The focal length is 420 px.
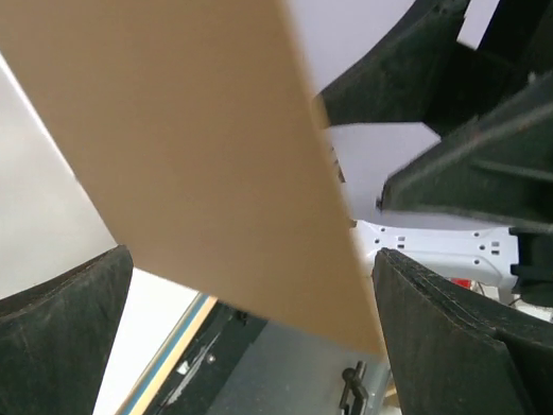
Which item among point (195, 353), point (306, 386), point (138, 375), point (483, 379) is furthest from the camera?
point (306, 386)

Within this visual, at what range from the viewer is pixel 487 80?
21.0 cm

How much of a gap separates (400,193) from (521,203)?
0.203 ft

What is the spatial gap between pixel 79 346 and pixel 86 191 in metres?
0.33

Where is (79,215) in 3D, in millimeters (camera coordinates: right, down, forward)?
(-191, 8, 399)

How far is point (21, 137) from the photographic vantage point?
36.1 centimetres

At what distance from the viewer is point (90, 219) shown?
0.41 m

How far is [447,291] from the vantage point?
0.10 metres

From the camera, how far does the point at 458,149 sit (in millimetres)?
154

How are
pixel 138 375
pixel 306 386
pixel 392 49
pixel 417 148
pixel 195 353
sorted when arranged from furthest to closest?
pixel 417 148
pixel 306 386
pixel 195 353
pixel 138 375
pixel 392 49

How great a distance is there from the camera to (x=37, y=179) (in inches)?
14.54

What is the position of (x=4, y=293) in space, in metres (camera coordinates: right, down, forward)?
(-0.226, 0.072, 0.340)

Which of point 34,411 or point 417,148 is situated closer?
point 34,411

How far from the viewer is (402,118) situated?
0.24m

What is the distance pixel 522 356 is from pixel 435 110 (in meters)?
0.20

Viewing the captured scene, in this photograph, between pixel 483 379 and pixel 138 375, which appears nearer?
pixel 483 379

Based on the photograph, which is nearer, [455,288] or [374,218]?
[455,288]

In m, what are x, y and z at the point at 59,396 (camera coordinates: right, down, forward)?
(-0.051, 0.045, 0.097)

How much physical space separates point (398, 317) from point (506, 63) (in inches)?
6.01

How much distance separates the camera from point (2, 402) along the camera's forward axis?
7.5 cm

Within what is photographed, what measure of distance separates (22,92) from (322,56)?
0.52 metres

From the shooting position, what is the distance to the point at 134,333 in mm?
438

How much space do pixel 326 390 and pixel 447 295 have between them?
2.408 feet
